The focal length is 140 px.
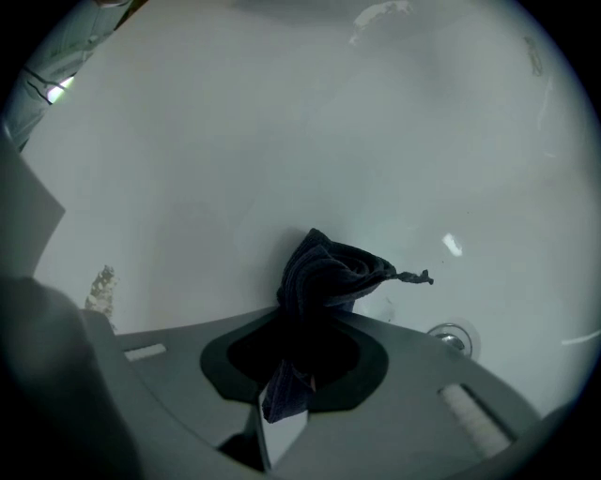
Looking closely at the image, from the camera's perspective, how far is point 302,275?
0.328ft

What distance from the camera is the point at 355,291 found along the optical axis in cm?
10.3

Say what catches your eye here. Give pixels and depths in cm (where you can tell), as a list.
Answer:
- dark blue crumpled cloth [329, 272]: 10.2 cm
- round metal drain [451, 337]

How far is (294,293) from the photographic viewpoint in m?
0.097

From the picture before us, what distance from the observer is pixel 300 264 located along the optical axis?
0.102 meters

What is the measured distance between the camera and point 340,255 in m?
0.112

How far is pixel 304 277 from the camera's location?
10.0 cm

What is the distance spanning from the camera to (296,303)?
0.096 meters

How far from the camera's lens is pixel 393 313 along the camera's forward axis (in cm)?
11.9
